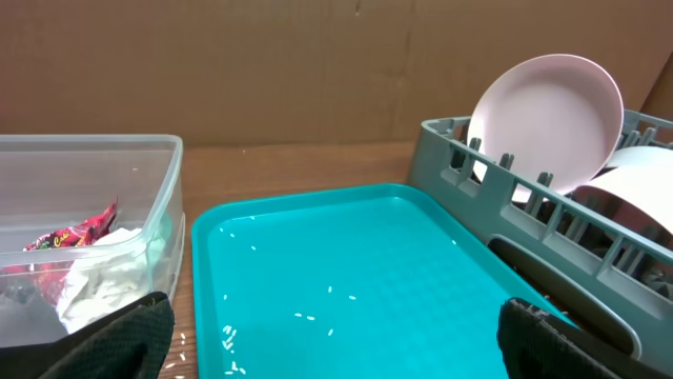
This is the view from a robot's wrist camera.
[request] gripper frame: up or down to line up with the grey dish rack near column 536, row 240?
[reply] Down.
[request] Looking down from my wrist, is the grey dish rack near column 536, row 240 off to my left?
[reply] No.
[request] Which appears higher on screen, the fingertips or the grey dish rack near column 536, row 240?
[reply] The grey dish rack near column 536, row 240.
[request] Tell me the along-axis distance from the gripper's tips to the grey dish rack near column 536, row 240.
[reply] About 0.214 m.
